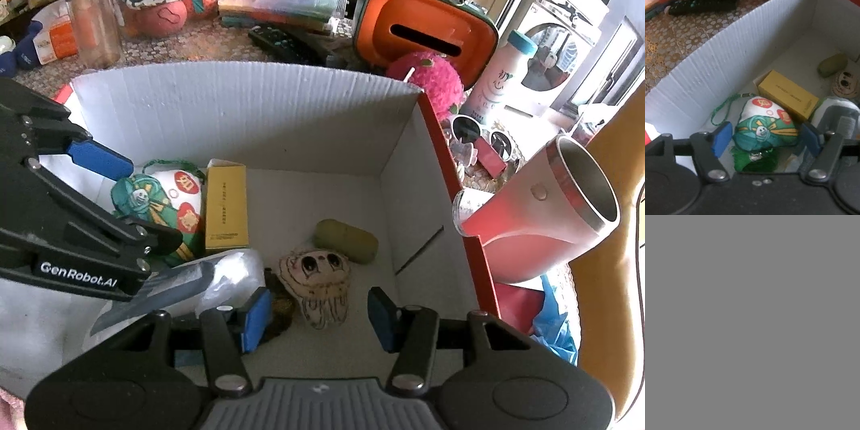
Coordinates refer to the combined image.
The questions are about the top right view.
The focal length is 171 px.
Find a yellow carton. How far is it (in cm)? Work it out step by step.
Pixel: (787, 95)
Endpoints: (763, 79), (812, 113)
Size in pixels = sqrt((812 - 763)**2 + (113 - 79)**2) = 60 px
Real size ~ 7.2 cm
Distance from the camera = focal length * real size / size in pixels = 171 * 7.2 / 60 = 20.5 cm
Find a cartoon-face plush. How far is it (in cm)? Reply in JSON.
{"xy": [844, 85], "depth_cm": 21.0}
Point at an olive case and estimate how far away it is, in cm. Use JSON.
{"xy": [832, 65], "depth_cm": 23.8}
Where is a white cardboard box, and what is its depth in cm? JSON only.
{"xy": [698, 75], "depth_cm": 15.2}
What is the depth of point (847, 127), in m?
0.14
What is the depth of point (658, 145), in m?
0.08
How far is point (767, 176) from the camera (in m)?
0.06
